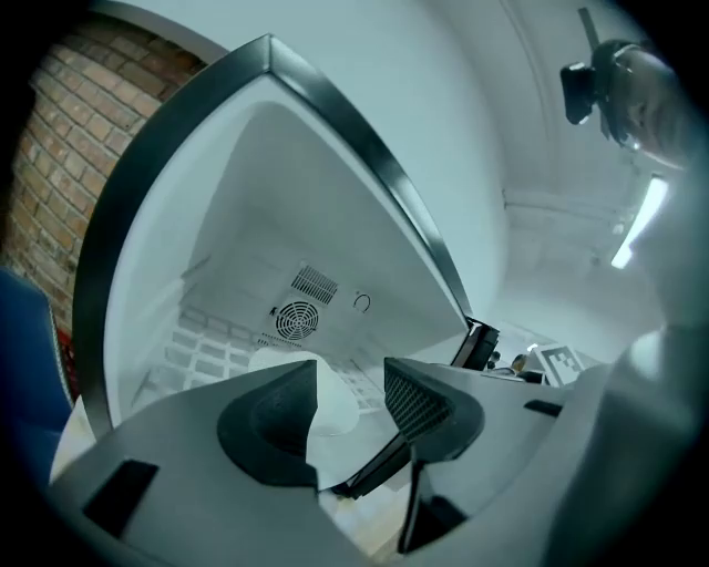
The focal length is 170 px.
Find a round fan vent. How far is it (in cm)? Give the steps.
Location: (294, 322)
Edges: (275, 321), (318, 321)
Size in the image = 318 - 275 = 43 px
Real size ≈ 8.0 cm
Distance from the camera = focal length · real size / size in the image = 170 · 8.0 / 43 = 31.6 cm
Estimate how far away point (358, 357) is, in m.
0.373
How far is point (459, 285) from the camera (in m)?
0.166
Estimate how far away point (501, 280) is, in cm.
193.8
